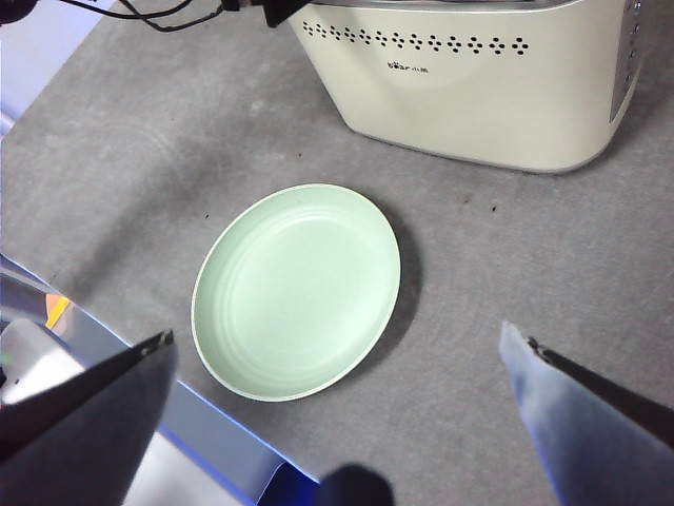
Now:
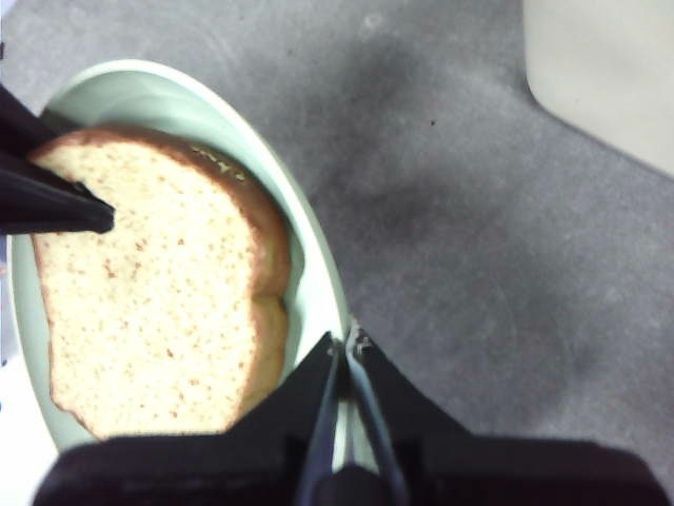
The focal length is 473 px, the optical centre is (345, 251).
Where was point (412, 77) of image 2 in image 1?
[284, 132]
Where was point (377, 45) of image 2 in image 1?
[261, 118]
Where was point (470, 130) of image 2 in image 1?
[321, 153]
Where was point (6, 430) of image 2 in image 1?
hidden
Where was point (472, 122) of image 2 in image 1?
[322, 149]
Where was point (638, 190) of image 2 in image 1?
[413, 164]
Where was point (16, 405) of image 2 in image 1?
hidden
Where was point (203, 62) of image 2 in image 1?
[149, 151]
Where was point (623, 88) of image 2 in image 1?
[373, 105]
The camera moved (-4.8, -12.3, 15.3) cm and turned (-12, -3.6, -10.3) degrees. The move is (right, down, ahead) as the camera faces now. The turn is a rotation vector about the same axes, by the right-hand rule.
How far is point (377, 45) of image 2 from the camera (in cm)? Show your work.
Same point in image 1: (261, 118)
Lens distortion: small
With the camera's turn undone = (261, 118) rotated by (12, 3.6, 10.3) degrees = (322, -7)
Disparity in x = 322 - 377 = -55 px
Pixels from centre = 322 - 345 = -23 px
Depth = (focal length * move right - pixels from centre * move ahead) / disparity = (473 * (-4.8) - (-23) * 15.3) / (-55) = (-2270.4 - (-351.9)) / (-55) = -1918.5 / (-55) = 34.9 cm
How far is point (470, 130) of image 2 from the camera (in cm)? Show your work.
Same point in image 1: (321, 153)
Lens distortion: small
With the camera's turn undone = (321, 153) rotated by (12, 3.6, 10.3) degrees = (379, 44)
Disparity in x = 379 - 470 = -91 px
Pixels from centre = 379 - 345 = 34 px
Depth = (focal length * move right - pixels from centre * move ahead) / disparity = (473 * (-4.8) - 34 * 15.3) / (-91) = (-2270.4 - 520.2) / (-91) = -2790.6 / (-91) = 30.7 cm
